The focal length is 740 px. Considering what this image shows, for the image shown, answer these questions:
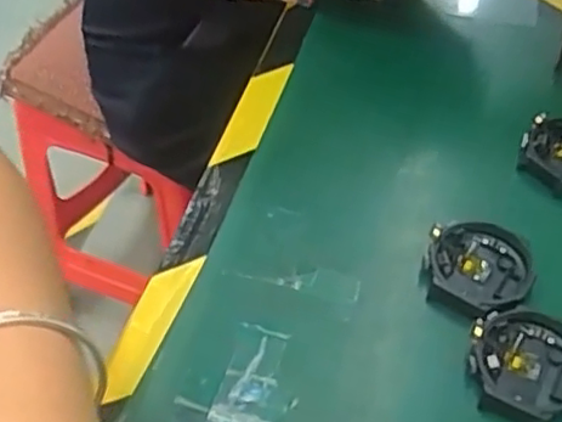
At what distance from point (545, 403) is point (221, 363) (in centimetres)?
13.6

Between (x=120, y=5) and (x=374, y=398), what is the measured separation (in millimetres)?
522

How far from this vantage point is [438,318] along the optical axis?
0.337 m

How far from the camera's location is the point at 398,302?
341 millimetres

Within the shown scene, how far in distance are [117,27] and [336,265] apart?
1.514 feet

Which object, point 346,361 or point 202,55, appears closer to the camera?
point 346,361

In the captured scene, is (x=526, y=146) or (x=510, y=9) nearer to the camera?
(x=526, y=146)

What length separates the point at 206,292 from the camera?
343 mm

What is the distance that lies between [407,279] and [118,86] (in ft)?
1.543

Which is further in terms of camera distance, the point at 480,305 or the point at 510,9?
the point at 510,9

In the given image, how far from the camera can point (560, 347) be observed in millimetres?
319

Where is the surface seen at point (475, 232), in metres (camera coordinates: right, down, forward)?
(0.095, 0.011, 0.357)

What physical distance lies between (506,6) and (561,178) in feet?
0.593

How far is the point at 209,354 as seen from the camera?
1.047 ft

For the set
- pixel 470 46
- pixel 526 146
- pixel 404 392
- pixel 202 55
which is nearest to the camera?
pixel 404 392

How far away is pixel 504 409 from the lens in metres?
0.296

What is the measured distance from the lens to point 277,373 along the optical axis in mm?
314

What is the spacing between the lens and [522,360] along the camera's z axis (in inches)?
12.47

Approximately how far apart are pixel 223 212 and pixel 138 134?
1.238 feet

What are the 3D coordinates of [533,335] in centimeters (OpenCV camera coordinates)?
(11.2, 5.5, 32.2)

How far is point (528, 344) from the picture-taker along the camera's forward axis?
0.321 metres

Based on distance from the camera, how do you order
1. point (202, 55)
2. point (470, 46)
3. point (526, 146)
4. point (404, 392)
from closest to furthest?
point (404, 392), point (526, 146), point (470, 46), point (202, 55)

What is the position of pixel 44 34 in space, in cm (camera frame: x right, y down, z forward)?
(-29.1, -21.7, 91.4)
